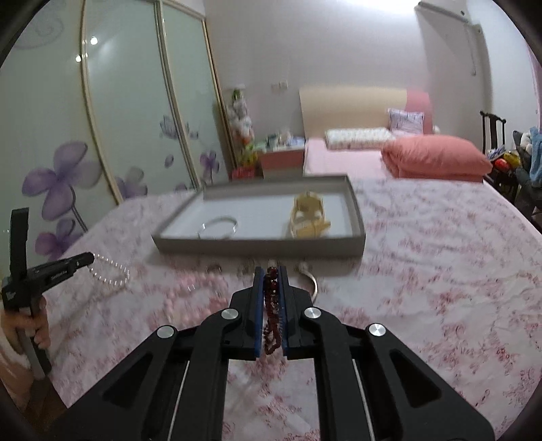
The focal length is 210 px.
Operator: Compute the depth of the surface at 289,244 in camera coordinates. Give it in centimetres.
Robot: Approximately 25.4 centimetres.
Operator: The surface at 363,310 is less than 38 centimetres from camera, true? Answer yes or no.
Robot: yes
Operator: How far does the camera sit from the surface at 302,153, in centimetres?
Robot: Around 190.5 centimetres.
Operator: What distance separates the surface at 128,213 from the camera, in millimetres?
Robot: The depth is 531 millimetres.
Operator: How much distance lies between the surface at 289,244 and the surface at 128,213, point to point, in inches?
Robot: approx 21.0 inches
